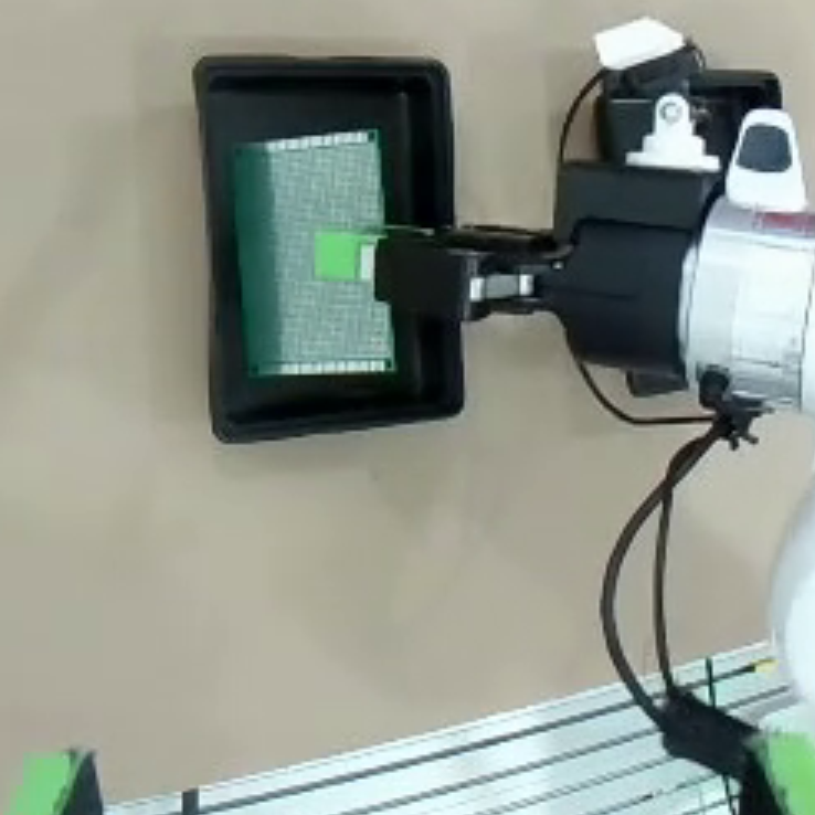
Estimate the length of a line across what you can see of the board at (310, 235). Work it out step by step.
True span ≈ 12.4 cm
Endpoints: (304, 139), (319, 374)
Span in pixels = sqrt((319 - 304)^2 + (374 - 139)^2) = 235 px
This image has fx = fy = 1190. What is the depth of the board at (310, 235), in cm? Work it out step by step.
Distance = focal length * true span / span in pixels = 1190 * 12.4 / 235 = 62.8 cm
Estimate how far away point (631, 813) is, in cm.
93.8
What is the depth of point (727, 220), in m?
0.46
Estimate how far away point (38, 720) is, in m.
0.58
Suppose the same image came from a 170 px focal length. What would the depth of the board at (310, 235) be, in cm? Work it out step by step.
Distance = focal length * true span / span in pixels = 170 * 12.4 / 235 = 9.0 cm
